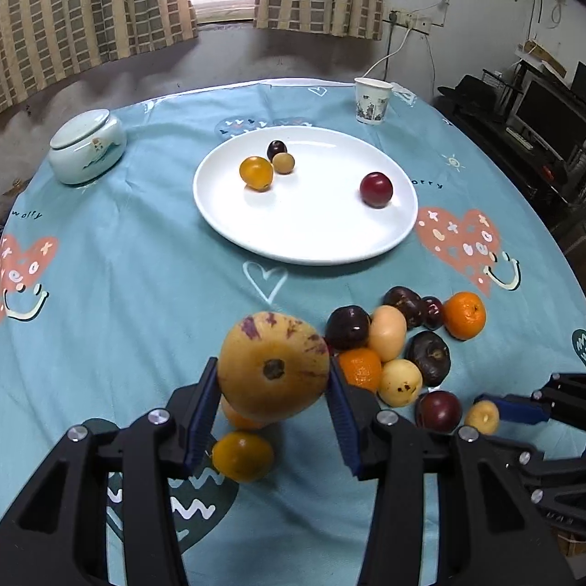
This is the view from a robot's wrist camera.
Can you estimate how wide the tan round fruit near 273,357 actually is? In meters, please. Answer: 0.043 meters
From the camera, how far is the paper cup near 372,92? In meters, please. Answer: 0.375 meters
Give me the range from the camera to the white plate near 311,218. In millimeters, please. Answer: 296 millimeters
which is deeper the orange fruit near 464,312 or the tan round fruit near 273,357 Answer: the orange fruit
